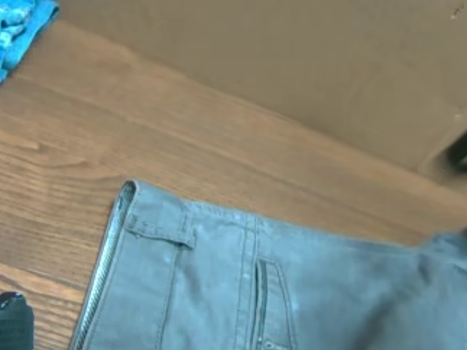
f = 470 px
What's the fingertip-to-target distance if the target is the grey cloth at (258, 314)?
About 22.5 centimetres

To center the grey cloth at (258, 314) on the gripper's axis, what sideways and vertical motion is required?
Right: 0.1 centimetres; down: 15.8 centimetres

